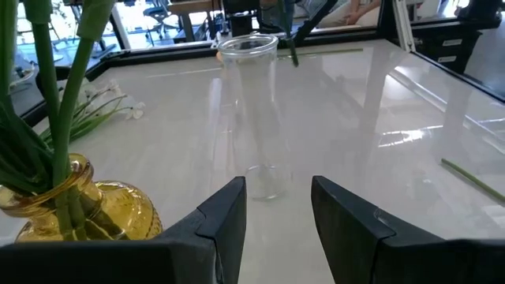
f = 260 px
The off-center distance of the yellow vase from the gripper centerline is 8cm left.
